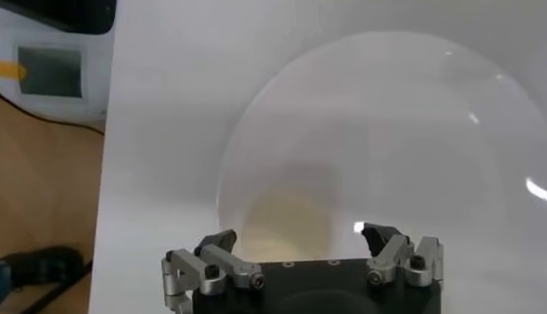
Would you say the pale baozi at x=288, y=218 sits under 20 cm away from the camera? no
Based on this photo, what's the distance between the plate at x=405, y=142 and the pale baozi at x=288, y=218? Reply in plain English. The distance separating the plate at x=405, y=142 and the pale baozi at x=288, y=218 is roughly 13.3 cm.
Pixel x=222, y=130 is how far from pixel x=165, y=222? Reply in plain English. Going straight from pixel x=165, y=222 to pixel x=222, y=130 covers 10.3 cm.
